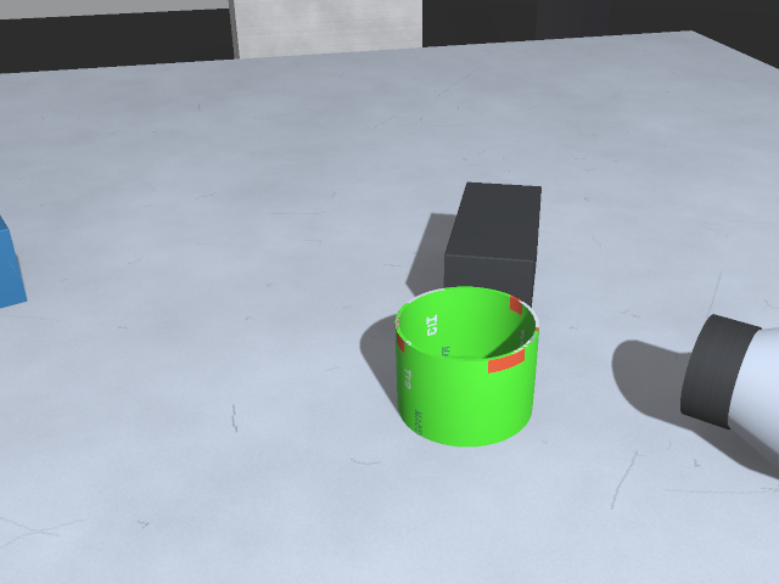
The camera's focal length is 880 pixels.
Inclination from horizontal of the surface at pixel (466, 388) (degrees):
90 deg
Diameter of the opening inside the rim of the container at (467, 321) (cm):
4cm
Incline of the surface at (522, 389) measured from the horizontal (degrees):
89 deg
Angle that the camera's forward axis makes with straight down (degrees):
61 deg
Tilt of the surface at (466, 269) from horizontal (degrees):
90 deg
